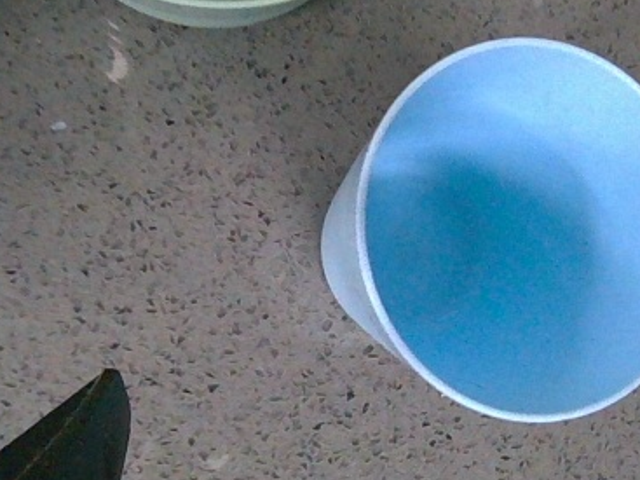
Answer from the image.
The Euclidean distance from the gripper fingertips to the cup located at (x=579, y=285) is 8.6 centimeters.
